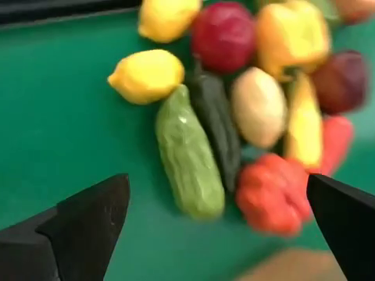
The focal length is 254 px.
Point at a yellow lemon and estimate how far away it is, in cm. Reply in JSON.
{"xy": [145, 76], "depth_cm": 22.5}
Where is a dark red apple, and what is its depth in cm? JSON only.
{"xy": [222, 35], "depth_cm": 24.0}
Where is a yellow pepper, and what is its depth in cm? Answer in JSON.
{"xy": [290, 33], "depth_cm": 24.8}
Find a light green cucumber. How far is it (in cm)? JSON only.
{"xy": [187, 152], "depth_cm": 22.6}
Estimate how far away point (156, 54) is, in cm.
22.9
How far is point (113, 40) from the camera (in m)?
0.262
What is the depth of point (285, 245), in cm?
29.8
